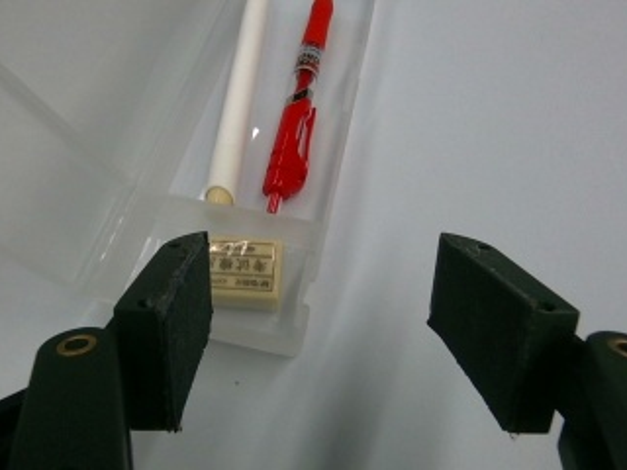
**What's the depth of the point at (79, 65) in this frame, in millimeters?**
214

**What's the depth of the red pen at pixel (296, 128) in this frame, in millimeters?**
181

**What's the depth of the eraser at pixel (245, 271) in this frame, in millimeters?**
147

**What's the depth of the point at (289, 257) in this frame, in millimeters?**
163

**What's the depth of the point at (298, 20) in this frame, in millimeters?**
232

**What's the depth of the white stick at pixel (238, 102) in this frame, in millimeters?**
189

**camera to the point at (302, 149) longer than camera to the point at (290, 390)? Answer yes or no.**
yes

